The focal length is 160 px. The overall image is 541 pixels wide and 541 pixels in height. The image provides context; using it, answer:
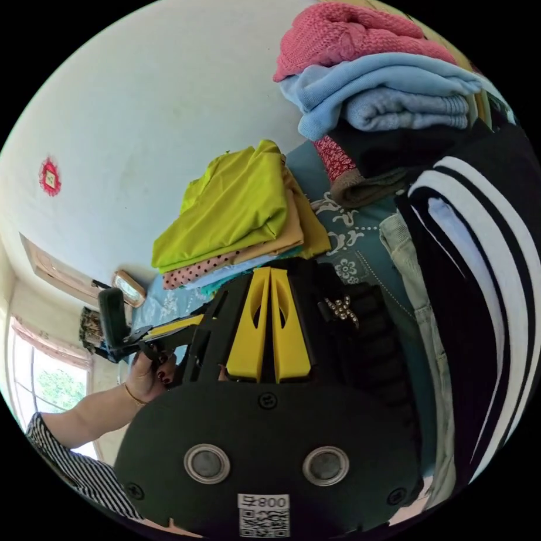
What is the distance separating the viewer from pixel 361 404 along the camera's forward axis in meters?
0.04

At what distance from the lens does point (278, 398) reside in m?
0.04

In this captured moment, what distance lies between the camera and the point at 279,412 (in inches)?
1.58

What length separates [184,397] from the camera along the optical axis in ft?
0.14

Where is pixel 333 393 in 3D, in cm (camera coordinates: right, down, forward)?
(2.2, 4.2, 4.4)

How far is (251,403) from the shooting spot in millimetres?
42

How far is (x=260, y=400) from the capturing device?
0.04m

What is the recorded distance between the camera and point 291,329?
2.97 inches

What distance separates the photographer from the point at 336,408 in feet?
0.13

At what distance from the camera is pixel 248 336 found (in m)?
0.07
